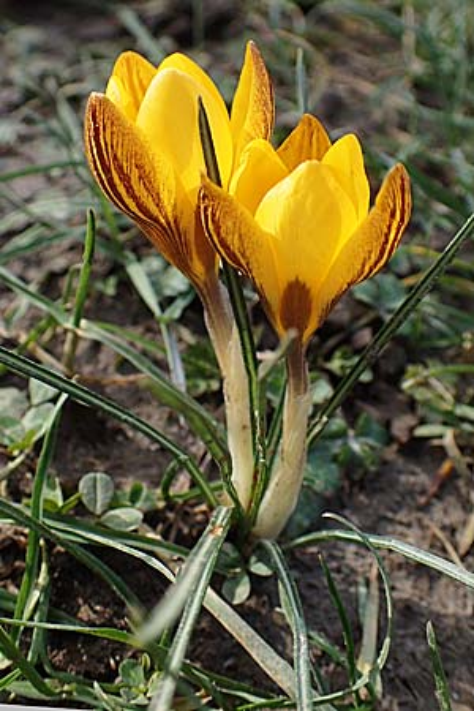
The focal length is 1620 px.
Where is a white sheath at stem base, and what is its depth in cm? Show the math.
Pixel: (233, 389)
Endpoints: (217, 283), (247, 509)
Span in pixels = sqrt((247 - 217)^2 + (509 - 283)^2) = 228 px
Physical span ≈ 4.5 cm
Distance = focal length * physical span / span in pixels = 1620 * 4.5 / 228 = 32.0 cm
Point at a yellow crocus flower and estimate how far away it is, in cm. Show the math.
Pixel: (171, 182)
Endpoints: (139, 56), (247, 504)
Span in pixels = sqrt((247 - 139)^2 + (504 - 56)^2) = 461 px
Physical span ≈ 8.4 cm
Distance = focal length * physical span / span in pixels = 1620 * 8.4 / 461 = 29.5 cm
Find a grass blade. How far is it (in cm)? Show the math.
Pixel: (37, 512)
Endpoints: (18, 639), (62, 395)
Span in pixels = sqrt((62 - 18)^2 + (639 - 395)^2) = 248 px
Physical span ≈ 4.9 cm
Distance = focal length * physical span / span in pixels = 1620 * 4.9 / 248 = 32.0 cm
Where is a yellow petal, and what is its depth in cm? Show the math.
Pixel: (144, 188)
Endpoints: (87, 103), (204, 278)
Span in pixels = sqrt((204 - 87)^2 + (278 - 103)^2) = 211 px
Physical span ≈ 3.8 cm
Distance = focal length * physical span / span in pixels = 1620 * 3.8 / 211 = 29.2 cm
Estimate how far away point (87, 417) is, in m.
0.382
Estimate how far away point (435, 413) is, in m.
0.399
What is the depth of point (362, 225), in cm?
28.3
